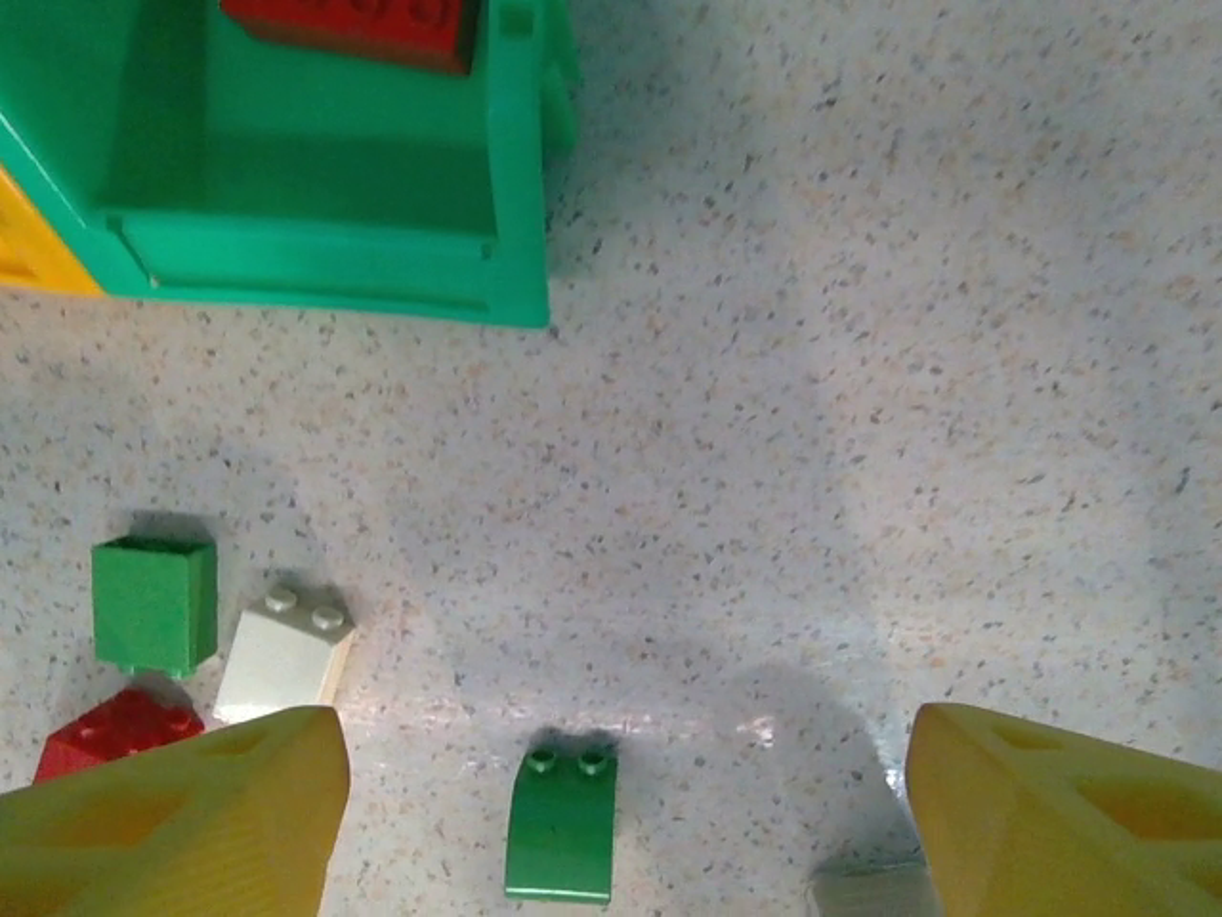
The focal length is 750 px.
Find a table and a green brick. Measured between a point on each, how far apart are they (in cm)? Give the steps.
Table: at (858, 383), depth ≈ 22.2 cm
Green brick: at (564, 822), depth ≈ 22.2 cm
Gap across the image ≈ 15.8 cm
Depth gap = 22.2 − 22.2 = 0.0 cm
Distance = √(gap across the image² + depth gap²) = √(15.8² + 0.0²) = 15.8 cm
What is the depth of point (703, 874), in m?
0.248
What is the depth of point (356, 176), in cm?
21.9
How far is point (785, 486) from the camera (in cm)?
22.8
